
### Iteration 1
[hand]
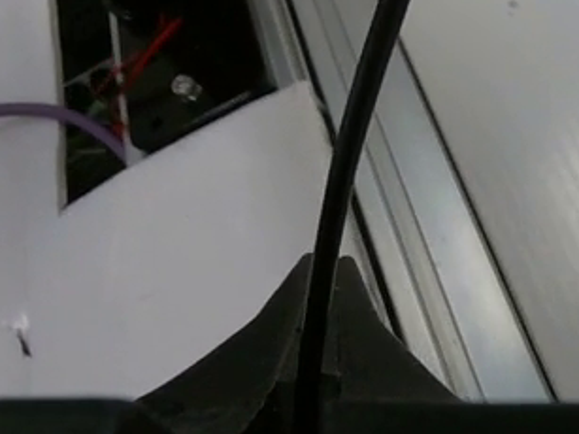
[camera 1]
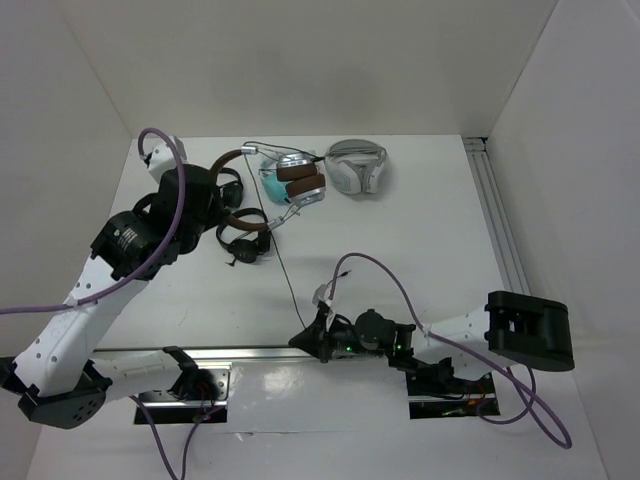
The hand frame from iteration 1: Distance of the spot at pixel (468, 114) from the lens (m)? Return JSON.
{"value_m": 0.269}


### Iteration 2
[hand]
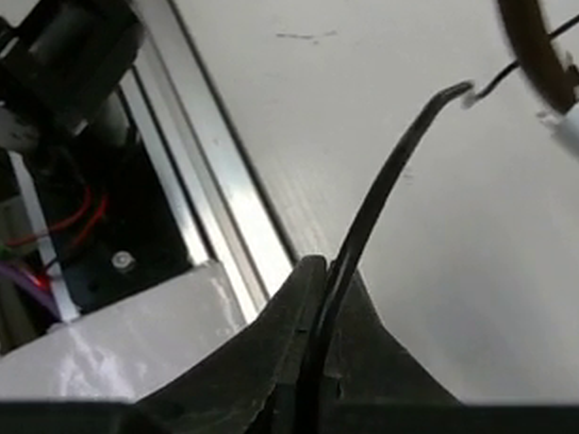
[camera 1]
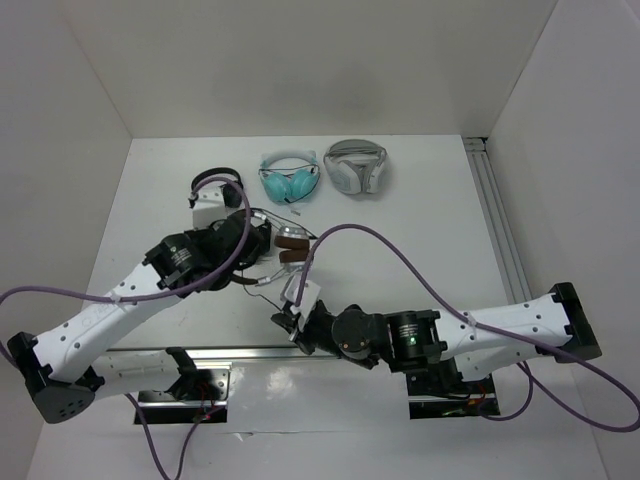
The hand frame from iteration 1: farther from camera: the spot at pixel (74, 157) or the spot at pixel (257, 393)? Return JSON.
{"value": "spot at pixel (74, 157)"}

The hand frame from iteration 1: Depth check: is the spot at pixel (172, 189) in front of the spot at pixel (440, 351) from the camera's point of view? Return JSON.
{"value": false}

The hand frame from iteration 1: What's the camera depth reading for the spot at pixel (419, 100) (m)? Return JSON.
{"value_m": 0.282}

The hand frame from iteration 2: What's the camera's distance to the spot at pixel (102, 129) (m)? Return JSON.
{"value_m": 0.434}

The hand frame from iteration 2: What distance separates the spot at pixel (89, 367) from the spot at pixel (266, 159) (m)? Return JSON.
{"value_m": 0.157}

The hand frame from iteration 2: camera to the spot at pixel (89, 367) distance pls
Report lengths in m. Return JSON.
{"value_m": 0.412}

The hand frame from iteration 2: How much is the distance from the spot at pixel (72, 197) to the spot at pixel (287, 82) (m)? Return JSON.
{"value_m": 0.152}

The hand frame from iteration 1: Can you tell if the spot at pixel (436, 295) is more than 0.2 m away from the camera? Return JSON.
{"value": true}

